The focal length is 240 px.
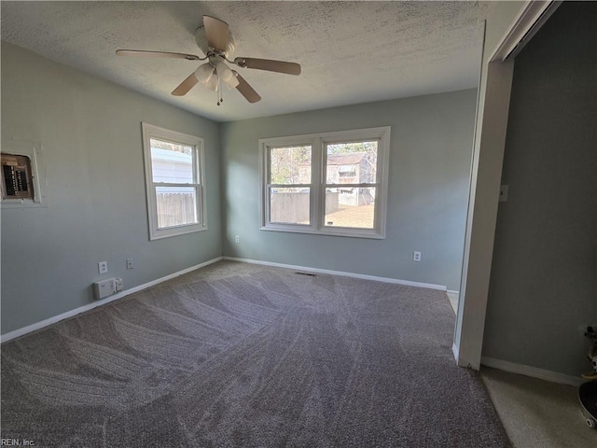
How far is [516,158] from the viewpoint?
157cm

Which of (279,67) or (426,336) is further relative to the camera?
(426,336)

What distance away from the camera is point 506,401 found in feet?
4.75

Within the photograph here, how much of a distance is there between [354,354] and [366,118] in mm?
2838

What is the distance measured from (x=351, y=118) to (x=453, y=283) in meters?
2.55

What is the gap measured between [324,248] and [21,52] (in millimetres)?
3627

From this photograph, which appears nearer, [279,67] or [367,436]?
[367,436]

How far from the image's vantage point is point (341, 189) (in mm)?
3523

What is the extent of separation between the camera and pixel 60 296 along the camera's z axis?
2338 mm

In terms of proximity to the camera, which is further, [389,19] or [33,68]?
[33,68]

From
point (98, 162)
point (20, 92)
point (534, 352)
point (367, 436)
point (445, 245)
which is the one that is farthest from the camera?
point (445, 245)

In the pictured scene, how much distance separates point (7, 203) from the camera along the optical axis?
6.48 feet

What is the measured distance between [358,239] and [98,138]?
3.31 m

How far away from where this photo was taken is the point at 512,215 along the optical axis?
1608mm

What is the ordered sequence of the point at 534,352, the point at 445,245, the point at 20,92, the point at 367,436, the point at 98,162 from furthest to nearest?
the point at 445,245 > the point at 98,162 > the point at 20,92 > the point at 534,352 > the point at 367,436

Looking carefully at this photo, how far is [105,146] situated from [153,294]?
1.76 metres

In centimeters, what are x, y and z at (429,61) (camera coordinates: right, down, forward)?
(119, -148, 220)

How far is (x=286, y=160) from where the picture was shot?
3.85m

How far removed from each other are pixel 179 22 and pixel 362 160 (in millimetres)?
2468

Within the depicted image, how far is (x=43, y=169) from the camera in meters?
2.18

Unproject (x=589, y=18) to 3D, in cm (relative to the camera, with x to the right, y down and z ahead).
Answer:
(166, -118, 138)

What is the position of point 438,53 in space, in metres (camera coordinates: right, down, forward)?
(1.21, -1.47, 2.09)

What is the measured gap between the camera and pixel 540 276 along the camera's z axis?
1577 mm
